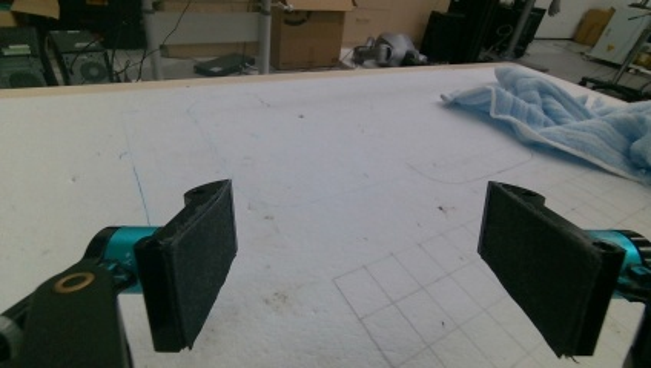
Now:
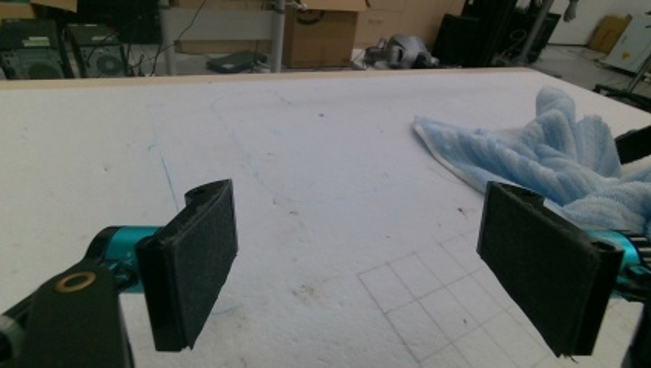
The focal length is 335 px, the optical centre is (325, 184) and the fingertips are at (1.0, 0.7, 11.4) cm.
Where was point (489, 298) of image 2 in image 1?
[468, 298]
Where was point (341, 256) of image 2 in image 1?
[317, 261]
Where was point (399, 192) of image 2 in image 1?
[379, 192]
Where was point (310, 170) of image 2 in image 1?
[288, 174]
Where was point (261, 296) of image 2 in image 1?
[232, 306]
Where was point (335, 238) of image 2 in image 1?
[311, 242]
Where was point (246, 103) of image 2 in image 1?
[224, 106]
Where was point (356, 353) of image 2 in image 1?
[329, 362]
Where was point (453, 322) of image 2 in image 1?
[431, 325]
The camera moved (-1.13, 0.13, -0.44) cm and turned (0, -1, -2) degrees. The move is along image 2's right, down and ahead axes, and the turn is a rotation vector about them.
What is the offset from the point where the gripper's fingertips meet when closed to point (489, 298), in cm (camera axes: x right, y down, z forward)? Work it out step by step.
In image 1: (468, 298)
Lens distortion: small
Corrected for the turn = (468, 298) rotated by (0, 1, 2) degrees = (471, 304)
Parallax in x = 471 - 489 = -18 px
Pixels from centre = 471 - 325 = 146 px
Depth = (focal length × move right - pixels from centre × move ahead) / parallax = (335 × (-1.13) - 146 × (-0.44)) / (-18) = (-378.55 - (-64.24)) / (-18) = -314.31 / (-18) = 17.5 cm
Right of the camera = (x - centre x) × depth / focal length = (489 - 325) × 17.5 / 335 = 8.6 cm
Down from the camera = (y - centre y) × depth / focal length = (298 - 184) × 17.5 / 335 = 6.0 cm
From the fingertips = (right, down, depth) - fingertips = (8.6, 6.0, 17.5) - (1.0, 0.7, 11.4) = (7.6, 5.3, 6.1) cm
Is that point where the fingertips would close? no
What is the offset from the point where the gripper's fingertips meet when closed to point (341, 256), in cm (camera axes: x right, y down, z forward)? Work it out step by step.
In image 1: (317, 261)
Lens distortion: small
Corrected for the turn = (317, 261) rotated by (0, 1, 2) degrees = (320, 261)
Parallax in x = 320 - 341 = -21 px
Pixels from centre = 320 - 325 = -5 px
Depth = (focal length × move right - pixels from centre × move ahead) / parallax = (335 × (-1.13) - (-5) × (-0.44)) / (-21) = (-378.55 - 2.2) / (-21) = -380.75 / (-21) = 18.1 cm
Right of the camera = (x - centre x) × depth / focal length = (341 - 325) × 18.1 / 335 = 0.9 cm
Down from the camera = (y - centre y) × depth / focal length = (256 - 184) × 18.1 / 335 = 3.9 cm
From the fingertips = (right, down, depth) - fingertips = (0.9, 3.9, 18.1) - (1.0, 0.7, 11.4) = (-0.1, 3.2, 6.7) cm
Is that point where the fingertips would close? no
